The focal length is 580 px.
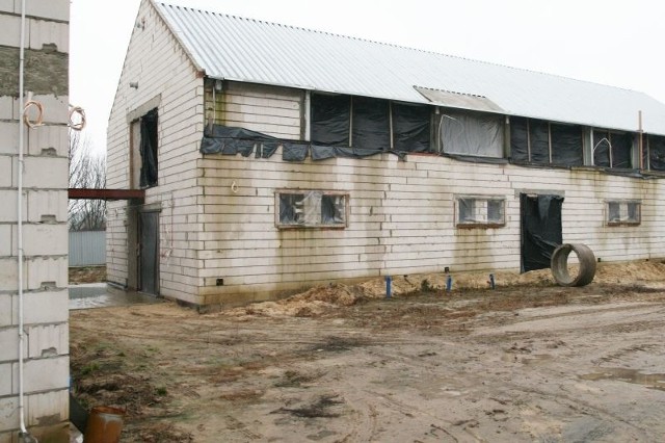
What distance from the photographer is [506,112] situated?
17.8 meters

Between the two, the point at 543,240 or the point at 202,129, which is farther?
the point at 543,240

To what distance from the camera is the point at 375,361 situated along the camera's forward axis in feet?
26.9

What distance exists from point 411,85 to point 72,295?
38.1 ft

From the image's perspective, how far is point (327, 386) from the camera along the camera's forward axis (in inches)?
272

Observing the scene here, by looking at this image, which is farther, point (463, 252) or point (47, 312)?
point (463, 252)

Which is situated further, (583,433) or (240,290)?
(240,290)

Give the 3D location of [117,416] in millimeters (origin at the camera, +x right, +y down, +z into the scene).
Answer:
(-1807, 1641, 4918)

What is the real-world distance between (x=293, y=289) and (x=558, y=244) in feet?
31.1

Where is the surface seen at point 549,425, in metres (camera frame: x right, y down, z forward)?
(2.02, 1.91, 5.46)

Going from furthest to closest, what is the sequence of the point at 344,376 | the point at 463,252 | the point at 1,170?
the point at 463,252 > the point at 344,376 > the point at 1,170

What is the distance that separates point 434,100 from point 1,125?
13.4 m

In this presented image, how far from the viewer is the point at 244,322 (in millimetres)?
11664

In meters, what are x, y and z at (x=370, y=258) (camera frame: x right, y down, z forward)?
(0.99, 0.96, 15.26)

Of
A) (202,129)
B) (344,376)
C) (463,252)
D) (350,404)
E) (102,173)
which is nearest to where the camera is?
(350,404)

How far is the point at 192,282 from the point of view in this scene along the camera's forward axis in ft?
43.0

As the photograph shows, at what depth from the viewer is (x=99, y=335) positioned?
10227 millimetres

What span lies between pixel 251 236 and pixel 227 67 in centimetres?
399

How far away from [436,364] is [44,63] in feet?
19.5

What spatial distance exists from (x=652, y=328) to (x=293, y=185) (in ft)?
26.6

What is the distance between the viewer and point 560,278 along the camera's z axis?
17.7 metres

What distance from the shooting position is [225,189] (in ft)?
43.3

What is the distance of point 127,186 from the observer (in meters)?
18.0
